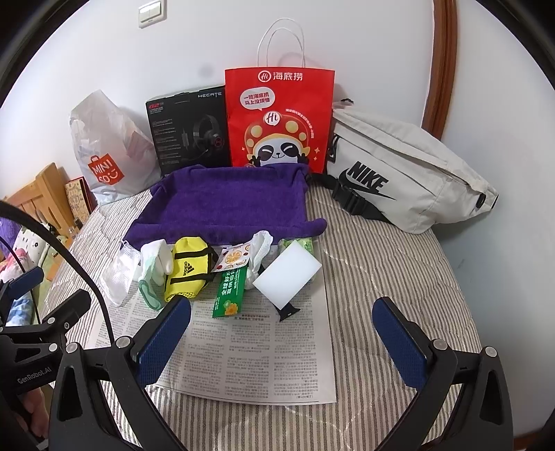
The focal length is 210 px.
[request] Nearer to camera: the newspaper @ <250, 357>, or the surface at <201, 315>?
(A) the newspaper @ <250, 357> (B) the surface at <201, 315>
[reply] (A)
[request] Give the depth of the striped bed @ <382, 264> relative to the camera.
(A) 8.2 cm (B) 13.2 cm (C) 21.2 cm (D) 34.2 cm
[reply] (D)
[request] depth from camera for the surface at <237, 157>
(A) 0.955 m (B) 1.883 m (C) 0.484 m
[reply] (C)
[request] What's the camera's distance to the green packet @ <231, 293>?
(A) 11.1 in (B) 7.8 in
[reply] (A)
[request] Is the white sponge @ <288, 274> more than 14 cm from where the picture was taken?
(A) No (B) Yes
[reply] (B)
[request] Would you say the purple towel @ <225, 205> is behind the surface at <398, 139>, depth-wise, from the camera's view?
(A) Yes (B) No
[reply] (A)
